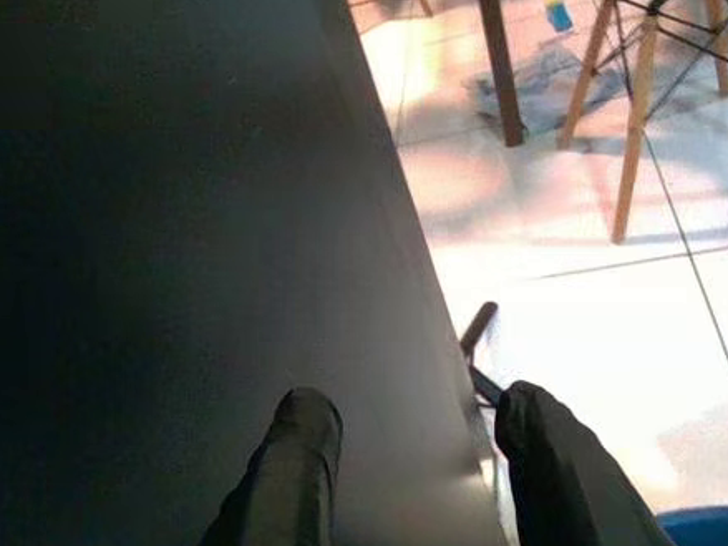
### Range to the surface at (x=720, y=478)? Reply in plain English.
The camera is separated from the surface at (x=720, y=478) by 82.8cm.

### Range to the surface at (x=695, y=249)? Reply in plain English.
The camera is separated from the surface at (x=695, y=249) by 110.2cm.

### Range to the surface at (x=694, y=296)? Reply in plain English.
The camera is separated from the surface at (x=694, y=296) by 103.7cm.

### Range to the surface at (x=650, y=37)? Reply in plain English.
The camera is separated from the surface at (x=650, y=37) by 101.8cm.

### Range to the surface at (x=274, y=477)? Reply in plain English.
The camera is separated from the surface at (x=274, y=477) by 7.6cm.

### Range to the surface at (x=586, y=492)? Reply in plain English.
The camera is separated from the surface at (x=586, y=492) by 7.3cm.

